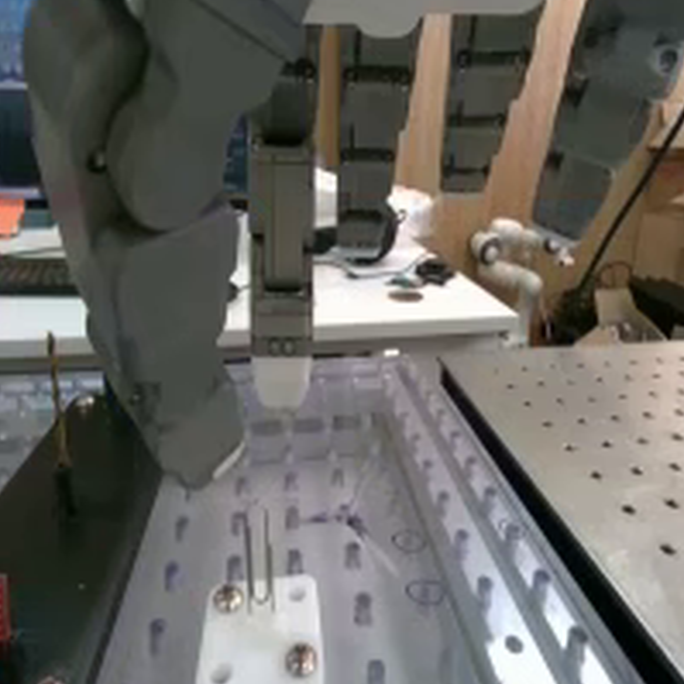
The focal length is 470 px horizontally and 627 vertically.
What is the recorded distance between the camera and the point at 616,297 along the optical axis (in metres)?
2.459

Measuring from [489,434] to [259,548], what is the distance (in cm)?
15.8

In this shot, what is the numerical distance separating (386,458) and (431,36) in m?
2.497

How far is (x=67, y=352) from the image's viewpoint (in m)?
0.618

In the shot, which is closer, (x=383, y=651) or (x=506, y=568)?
(x=383, y=651)

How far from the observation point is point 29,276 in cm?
80.1

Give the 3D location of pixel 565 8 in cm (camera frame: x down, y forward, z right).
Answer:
(-141.3, 261.4, 125.8)

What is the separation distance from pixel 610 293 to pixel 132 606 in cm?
277.4

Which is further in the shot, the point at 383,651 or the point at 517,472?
the point at 517,472

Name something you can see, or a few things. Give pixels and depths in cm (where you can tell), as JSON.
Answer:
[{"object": "paper clip", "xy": [269, 558]}, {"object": "white block", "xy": [259, 678], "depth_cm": 14.4}]

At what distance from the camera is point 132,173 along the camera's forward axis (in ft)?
0.207

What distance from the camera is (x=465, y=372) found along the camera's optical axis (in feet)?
1.181

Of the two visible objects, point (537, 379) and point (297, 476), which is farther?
point (537, 379)

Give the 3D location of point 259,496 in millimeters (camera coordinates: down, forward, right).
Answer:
(58, 233, -41)

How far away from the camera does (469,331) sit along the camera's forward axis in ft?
2.303

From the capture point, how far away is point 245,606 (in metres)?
0.166

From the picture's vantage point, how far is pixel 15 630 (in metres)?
0.159

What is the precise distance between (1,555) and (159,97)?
7.48 inches
